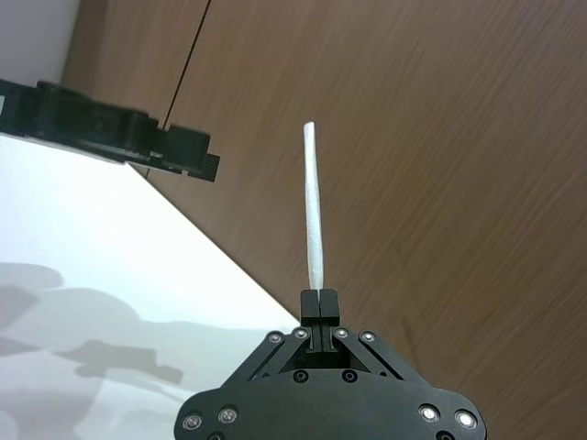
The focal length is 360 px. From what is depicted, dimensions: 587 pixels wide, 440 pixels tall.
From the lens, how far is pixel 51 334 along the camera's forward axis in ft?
0.99

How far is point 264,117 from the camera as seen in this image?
49.6 cm

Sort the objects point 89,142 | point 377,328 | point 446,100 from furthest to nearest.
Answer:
point 377,328, point 446,100, point 89,142

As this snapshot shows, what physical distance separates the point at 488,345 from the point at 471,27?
1.049 feet

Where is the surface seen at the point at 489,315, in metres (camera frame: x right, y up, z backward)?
(0.197, -0.097, -0.363)

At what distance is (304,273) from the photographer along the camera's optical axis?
0.48 meters

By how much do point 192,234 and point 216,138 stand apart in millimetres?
151

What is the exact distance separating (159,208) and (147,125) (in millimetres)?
427

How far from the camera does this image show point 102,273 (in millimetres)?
391

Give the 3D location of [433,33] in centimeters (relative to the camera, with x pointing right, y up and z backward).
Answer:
(14.4, 19.4, -37.1)

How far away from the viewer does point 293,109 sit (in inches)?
18.51

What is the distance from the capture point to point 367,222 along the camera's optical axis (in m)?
0.43

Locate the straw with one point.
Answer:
(315, 211)

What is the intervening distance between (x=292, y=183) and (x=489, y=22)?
0.27 m

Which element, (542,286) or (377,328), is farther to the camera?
(377,328)

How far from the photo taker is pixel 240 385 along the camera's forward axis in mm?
102

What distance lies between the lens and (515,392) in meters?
0.35

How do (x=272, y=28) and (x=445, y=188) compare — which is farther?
(x=272, y=28)
